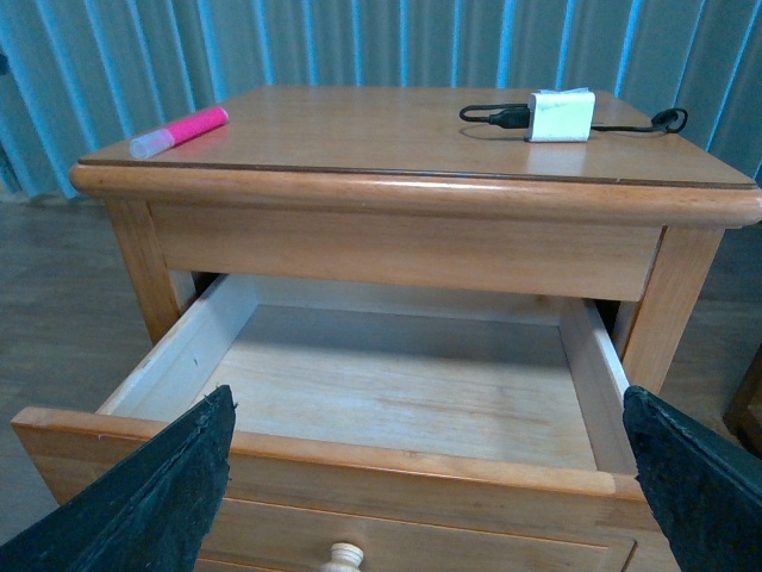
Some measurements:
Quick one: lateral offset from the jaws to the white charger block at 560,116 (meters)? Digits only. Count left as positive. -0.125
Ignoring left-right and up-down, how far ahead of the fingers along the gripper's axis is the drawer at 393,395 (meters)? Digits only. 0.237
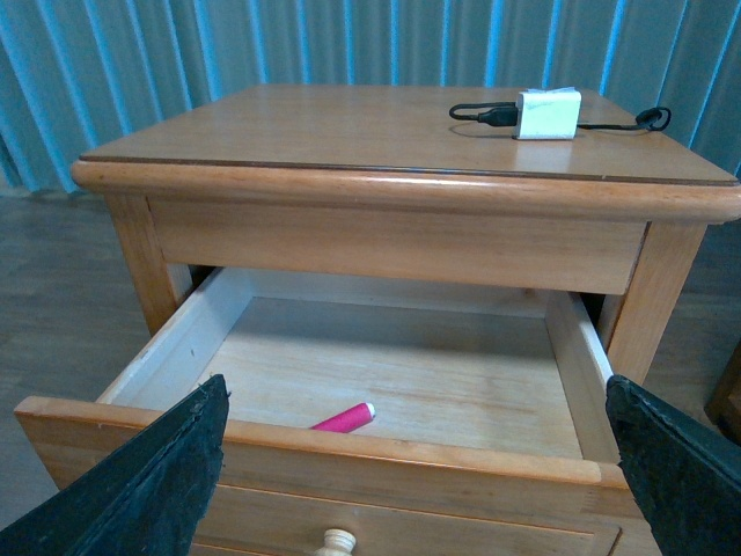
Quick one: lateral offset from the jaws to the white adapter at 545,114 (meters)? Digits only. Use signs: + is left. -0.126
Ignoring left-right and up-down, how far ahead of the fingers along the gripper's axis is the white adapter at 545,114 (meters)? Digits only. 0.297
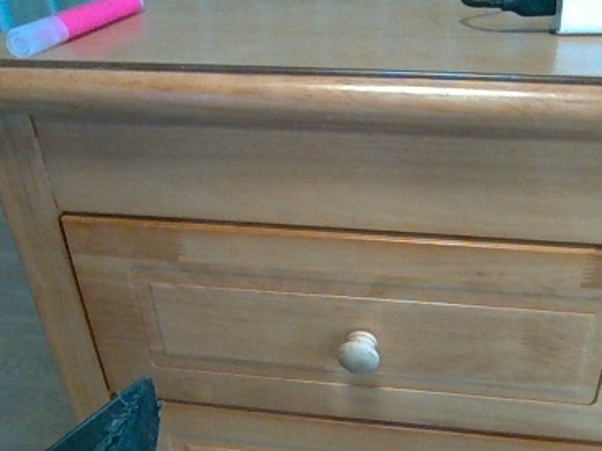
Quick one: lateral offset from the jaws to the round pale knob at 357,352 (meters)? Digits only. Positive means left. 0.011
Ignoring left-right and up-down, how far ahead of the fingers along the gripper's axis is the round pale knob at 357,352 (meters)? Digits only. 0.227
